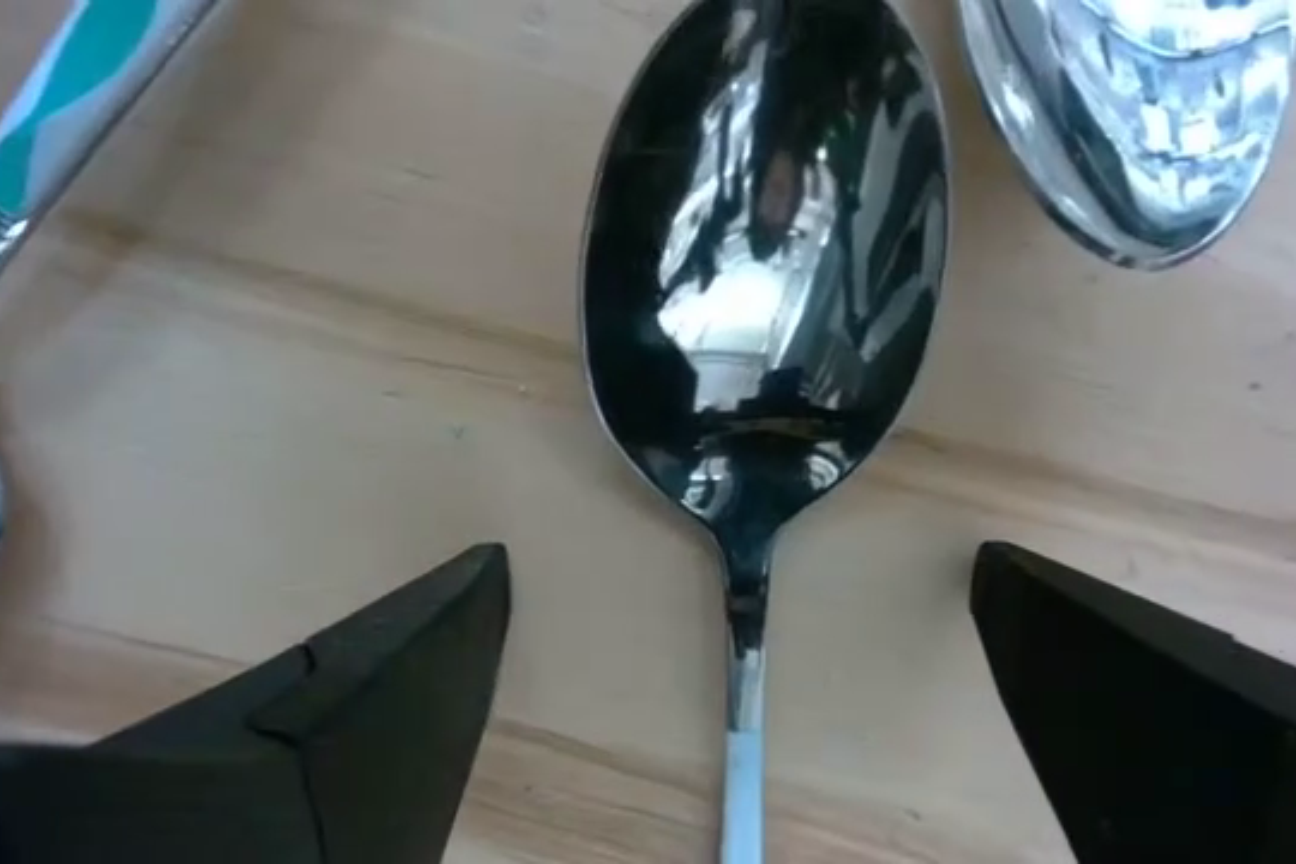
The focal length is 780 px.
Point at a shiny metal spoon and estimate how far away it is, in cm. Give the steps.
Pixel: (1136, 85)
Opposite edges: (1004, 134), (1278, 134)
Size in the image = 1278 - 1004 = 274 px
Physical size ≈ 2.7 cm
Distance = focal length · physical size / size in the image = 780 · 2.7 / 274 = 7.7 cm
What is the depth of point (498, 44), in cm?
9.3
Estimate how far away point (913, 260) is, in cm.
8.2
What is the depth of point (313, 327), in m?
0.099
